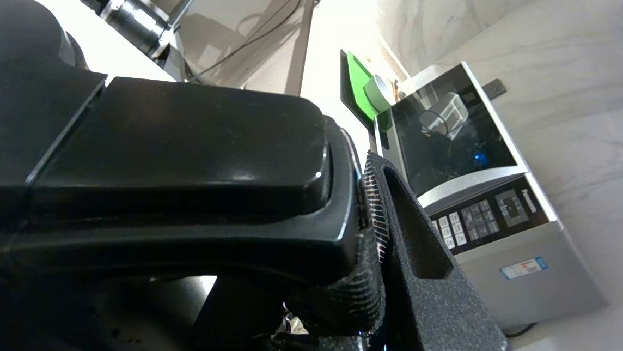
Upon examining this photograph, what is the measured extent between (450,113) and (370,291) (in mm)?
763

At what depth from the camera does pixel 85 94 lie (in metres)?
0.06

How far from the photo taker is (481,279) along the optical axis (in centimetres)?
61.5

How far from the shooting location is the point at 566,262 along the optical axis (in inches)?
22.28

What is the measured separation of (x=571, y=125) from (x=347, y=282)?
118.5 cm

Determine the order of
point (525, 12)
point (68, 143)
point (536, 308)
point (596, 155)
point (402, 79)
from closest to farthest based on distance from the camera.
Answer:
1. point (68, 143)
2. point (536, 308)
3. point (596, 155)
4. point (525, 12)
5. point (402, 79)

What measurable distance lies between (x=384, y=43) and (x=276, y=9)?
1.572ft

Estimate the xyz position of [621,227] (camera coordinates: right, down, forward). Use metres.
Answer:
(0.676, 0.114, 0.774)

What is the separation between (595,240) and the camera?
0.79 meters

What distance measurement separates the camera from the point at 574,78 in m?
1.06

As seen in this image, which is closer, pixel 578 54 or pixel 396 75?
pixel 578 54

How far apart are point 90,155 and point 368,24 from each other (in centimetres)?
159.1

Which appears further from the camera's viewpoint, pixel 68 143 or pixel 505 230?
pixel 505 230

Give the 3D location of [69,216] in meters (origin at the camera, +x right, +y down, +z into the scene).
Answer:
(-0.036, 0.006, 0.051)

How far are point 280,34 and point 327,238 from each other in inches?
57.93

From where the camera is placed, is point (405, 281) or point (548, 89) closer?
point (405, 281)

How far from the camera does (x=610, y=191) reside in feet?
2.72

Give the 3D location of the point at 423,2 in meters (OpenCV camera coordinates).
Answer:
(0.451, -0.693, 1.418)

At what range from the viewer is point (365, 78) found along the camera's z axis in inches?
44.24

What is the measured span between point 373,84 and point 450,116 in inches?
13.10

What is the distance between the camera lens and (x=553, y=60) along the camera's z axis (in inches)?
45.50

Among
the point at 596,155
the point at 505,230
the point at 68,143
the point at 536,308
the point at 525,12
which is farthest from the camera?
the point at 525,12

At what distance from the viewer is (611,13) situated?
111.3cm
